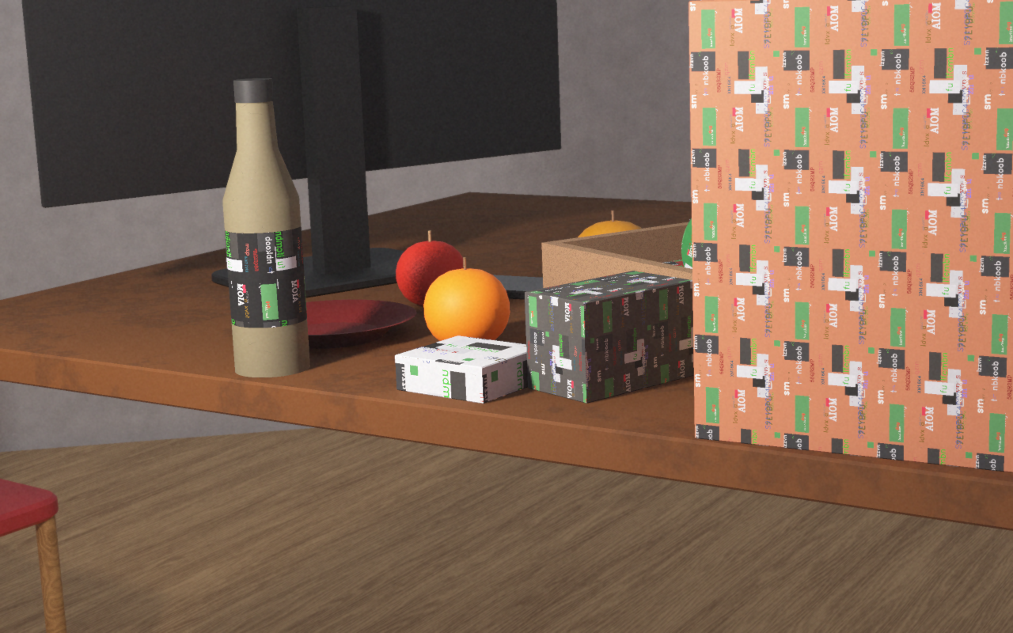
The plate seen at (x=352, y=320) or the spot at (x=984, y=419), which one's closer? spot at (x=984, y=419)
Estimate the camera's range to the bottle seen at (x=263, y=244). (in feet) Number only. 4.1
Going by depth from the camera, is the spot at (x=695, y=492) the nearer one relative to the box seen at (x=464, y=369)? Answer yes or no. no
Which object has the greater depth, the spot at (x=495, y=394) or the spot at (x=639, y=565)? spot at (x=639, y=565)
I want to know how far the spot at (x=628, y=311) is from the camera. (in feet) Number only. 3.8
Which of the two, the spot at (x=304, y=185) or the spot at (x=774, y=199), is further from the camera? spot at (x=304, y=185)
What's the spatial distance between the plate seen at (x=352, y=320) and the box seen at (x=464, y=369) in feet? Number only. 1.0
